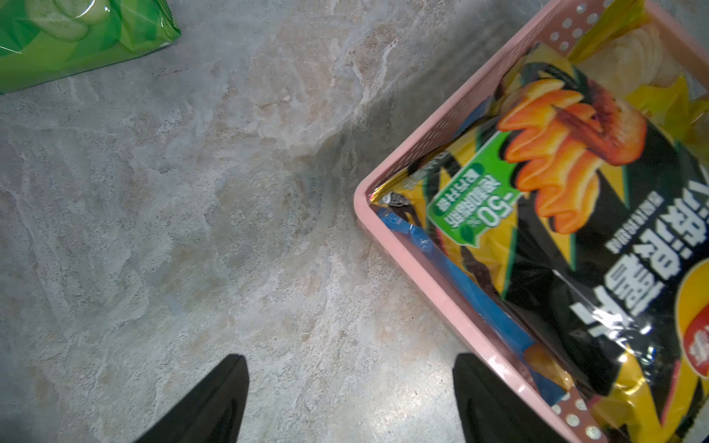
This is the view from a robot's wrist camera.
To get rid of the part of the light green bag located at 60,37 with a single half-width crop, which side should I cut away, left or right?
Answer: left
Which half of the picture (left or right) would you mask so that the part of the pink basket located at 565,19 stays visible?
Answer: left
